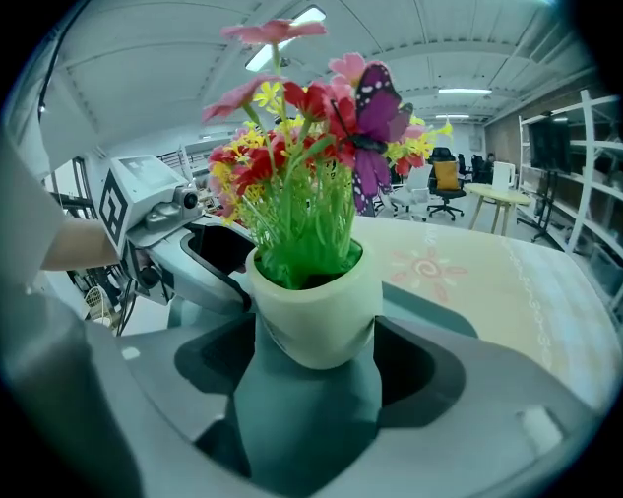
Let me know the depth of the spot at pixel <316, 222>.
A: 17 cm
B: 8 cm
Answer: B
What's the depth of the spot at pixel <403, 204> in this frame?
A: 47 cm
B: 186 cm
C: 94 cm
D: 24 cm
Answer: B
What distance is the spot at pixel <183, 299> from the camera at?
A: 21 cm
B: 31 cm
C: 14 cm
Answer: A
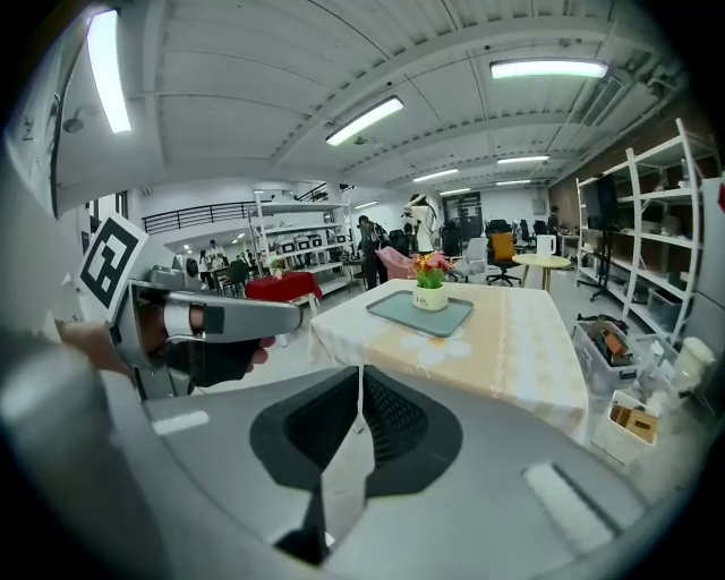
Let me know the depth of the spot at pixel <411, 303>.
A: 67 cm
B: 41 cm
C: 26 cm
Answer: A
What's the depth of the spot at pixel <299, 337> in this frame?
A: 326 cm
B: 210 cm
Answer: B
What distance is the spot at pixel <511, 249> from the camera at?
A: 148 cm
B: 90 cm
C: 246 cm
D: 407 cm
Answer: C
